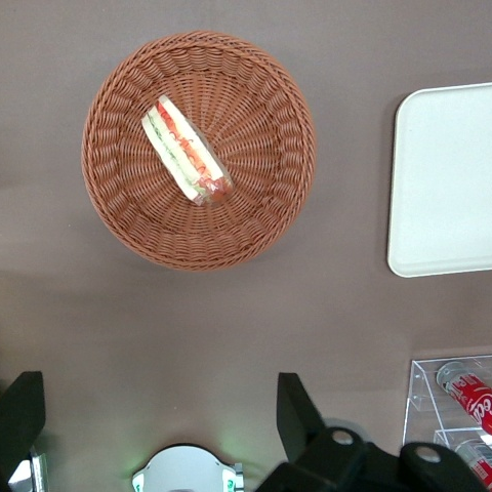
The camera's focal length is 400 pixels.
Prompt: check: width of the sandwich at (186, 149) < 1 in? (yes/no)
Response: no

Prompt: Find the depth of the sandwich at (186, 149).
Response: about 17.8 in

